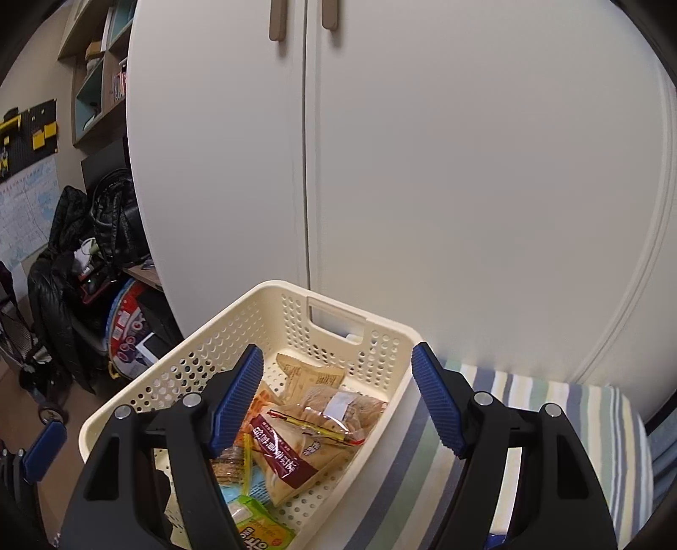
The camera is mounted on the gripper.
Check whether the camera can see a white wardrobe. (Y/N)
Y
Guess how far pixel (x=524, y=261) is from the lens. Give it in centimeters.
21.8cm
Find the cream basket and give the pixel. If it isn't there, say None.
(x=405, y=338)
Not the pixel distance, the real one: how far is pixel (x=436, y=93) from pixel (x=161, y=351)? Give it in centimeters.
94.7cm
